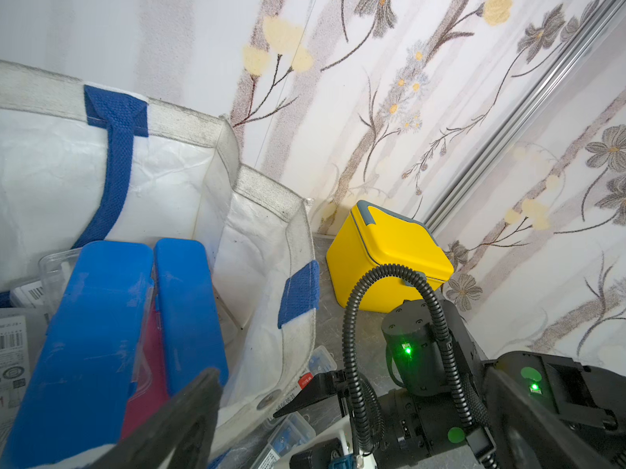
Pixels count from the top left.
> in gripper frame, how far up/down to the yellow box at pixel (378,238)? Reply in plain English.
The gripper's vertical error to the yellow box at pixel (378,238), expressed in its own frame, is 121 millimeters down.
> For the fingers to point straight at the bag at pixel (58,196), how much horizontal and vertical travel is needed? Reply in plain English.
Relative to where the gripper currently aims, the bag lies 250 millimeters to the left and 13 millimeters up.
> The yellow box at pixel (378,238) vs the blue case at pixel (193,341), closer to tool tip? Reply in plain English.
When the yellow box and the blue case at pixel (193,341) are compared by distance to the fingertips, the closer is the blue case.
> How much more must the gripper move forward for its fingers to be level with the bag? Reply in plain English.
Looking down the gripper's axis, the fingertips are behind the bag by 149 millimeters.
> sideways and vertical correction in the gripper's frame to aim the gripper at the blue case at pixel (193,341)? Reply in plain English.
In the end effector's frame, pointing the fingers straight at the blue case at pixel (193,341) calls for a shift of 147 millimeters to the left and 106 millimeters down.
